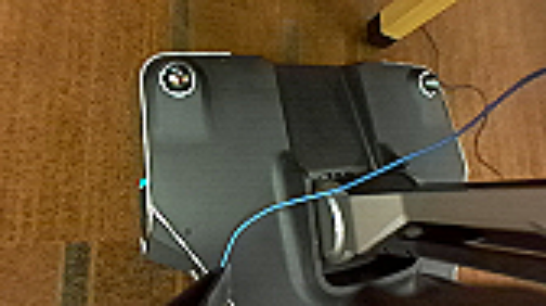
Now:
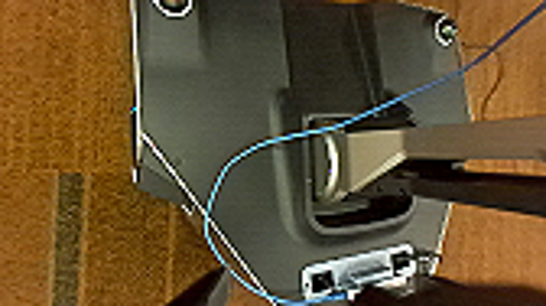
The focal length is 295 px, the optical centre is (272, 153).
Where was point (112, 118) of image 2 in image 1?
[118, 185]
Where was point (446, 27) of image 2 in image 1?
[430, 81]
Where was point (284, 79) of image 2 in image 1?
[284, 143]
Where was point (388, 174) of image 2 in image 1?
[393, 235]
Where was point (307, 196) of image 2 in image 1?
[315, 258]
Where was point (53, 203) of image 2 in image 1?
[59, 275]
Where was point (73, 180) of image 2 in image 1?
[79, 250]
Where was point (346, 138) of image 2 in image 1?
[349, 200]
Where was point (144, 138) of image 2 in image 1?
[154, 212]
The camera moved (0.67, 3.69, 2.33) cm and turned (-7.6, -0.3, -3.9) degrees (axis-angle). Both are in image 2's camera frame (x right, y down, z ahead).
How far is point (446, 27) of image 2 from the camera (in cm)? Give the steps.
Same point in image 1: (430, 81)
Lens distortion: small
With the camera's turn undone = (430, 81) rotated by (7.6, 0.3, 3.9) degrees = (445, 49)
Disparity in y = 49 − 27 = 22 px
Pixels from centre = 49 − 153 = -104 px
Depth = (focal length × move down − pixels from centre × move ahead) ÷ disparity = (295 × 3.69 − (-104) × 2.33) ÷ 22 = (1088.55 − (-242.32)) ÷ 22 = 1330.87 ÷ 22 = 60.5 cm
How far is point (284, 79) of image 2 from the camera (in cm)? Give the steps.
Same point in image 1: (284, 143)
Lens distortion: small
With the camera's turn undone = (284, 143) rotated by (7.6, 0.3, 3.9) degrees = (288, 104)
Disparity in y = 104 − 79 = 25 px
Pixels from centre = 104 − 153 = -49 px
Depth = (focal length × move down − pixels from centre × move ahead) ÷ disparity = (295 × 3.69 − (-49) × 2.33) ÷ 25 = (1088.55 − (-114.17)) ÷ 25 = 1202.72 ÷ 25 = 48.1 cm
